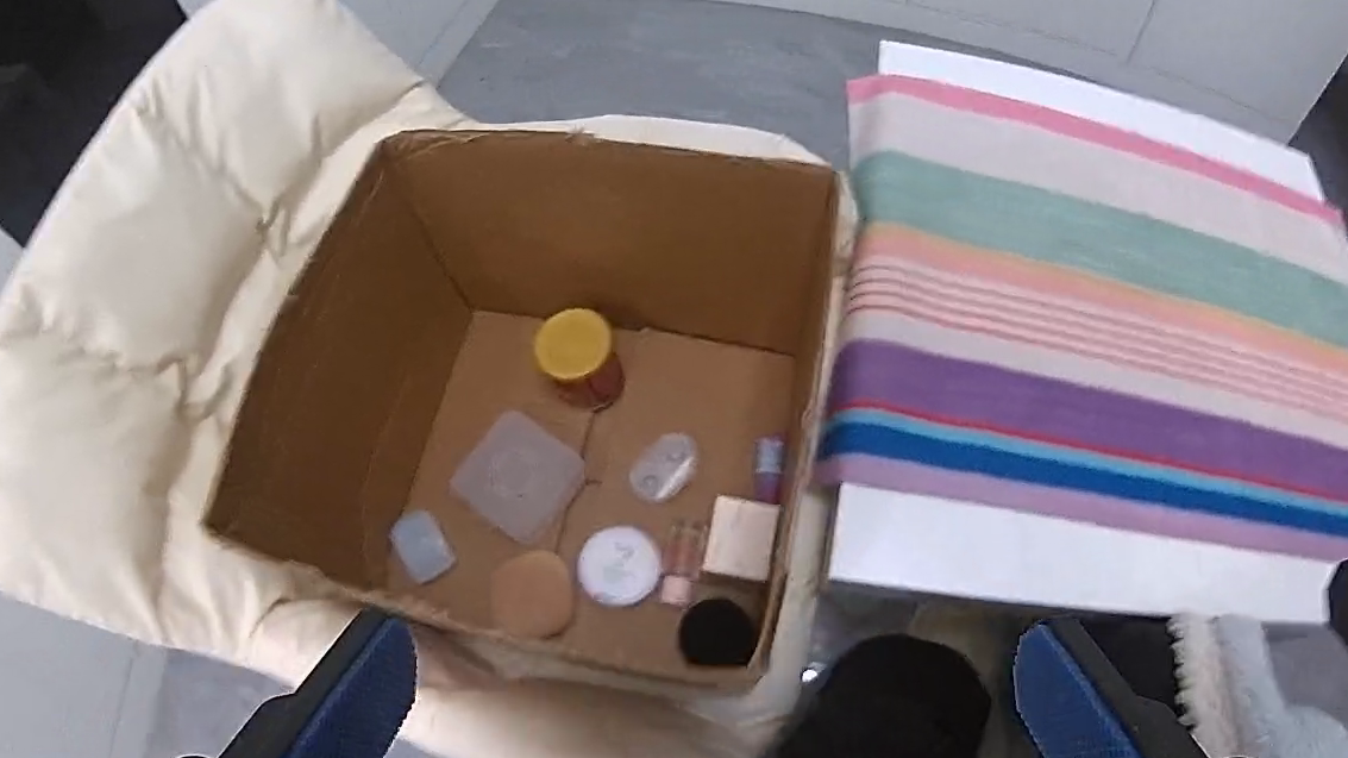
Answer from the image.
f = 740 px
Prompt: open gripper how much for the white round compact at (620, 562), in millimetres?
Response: 59 mm.

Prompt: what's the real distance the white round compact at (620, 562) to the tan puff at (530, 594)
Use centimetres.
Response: 6.9 cm.

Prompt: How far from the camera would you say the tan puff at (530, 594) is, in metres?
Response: 0.494 m.

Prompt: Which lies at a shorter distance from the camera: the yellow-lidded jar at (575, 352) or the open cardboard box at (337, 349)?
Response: The open cardboard box.

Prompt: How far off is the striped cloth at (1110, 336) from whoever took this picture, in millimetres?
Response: 531 mm.

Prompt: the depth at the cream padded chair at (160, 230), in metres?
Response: 0.396 m.

